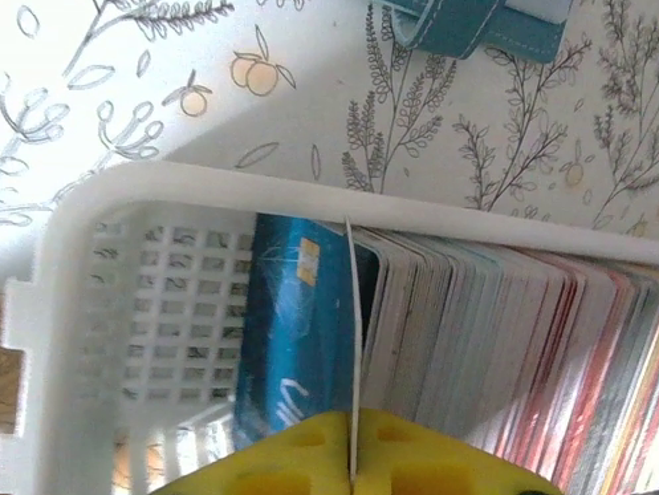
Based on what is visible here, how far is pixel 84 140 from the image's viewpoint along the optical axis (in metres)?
0.13

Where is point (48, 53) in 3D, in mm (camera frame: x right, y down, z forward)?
(-68, -47, 125)

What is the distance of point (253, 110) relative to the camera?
0.15m

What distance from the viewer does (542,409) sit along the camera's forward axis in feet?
0.50

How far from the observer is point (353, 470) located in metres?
0.07

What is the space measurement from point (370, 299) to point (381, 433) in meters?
0.04

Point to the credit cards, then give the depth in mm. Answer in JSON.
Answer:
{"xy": [553, 358], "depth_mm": 147}

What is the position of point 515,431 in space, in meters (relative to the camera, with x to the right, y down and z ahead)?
(0.054, 0.054, 0.150)

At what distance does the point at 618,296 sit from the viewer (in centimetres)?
15.0

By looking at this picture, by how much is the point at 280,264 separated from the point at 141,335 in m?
0.05

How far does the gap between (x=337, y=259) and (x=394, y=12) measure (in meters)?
0.08

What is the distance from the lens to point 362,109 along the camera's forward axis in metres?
0.16

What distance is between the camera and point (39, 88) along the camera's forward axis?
127mm

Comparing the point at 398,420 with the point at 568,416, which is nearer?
the point at 398,420

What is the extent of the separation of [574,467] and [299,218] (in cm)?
12.6

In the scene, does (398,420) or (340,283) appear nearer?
(398,420)

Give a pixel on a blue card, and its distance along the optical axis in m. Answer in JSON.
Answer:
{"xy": [292, 319], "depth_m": 0.134}

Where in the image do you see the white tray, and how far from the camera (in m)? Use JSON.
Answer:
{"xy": [114, 266], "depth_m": 0.146}

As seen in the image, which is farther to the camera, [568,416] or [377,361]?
[568,416]

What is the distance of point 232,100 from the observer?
0.14 m
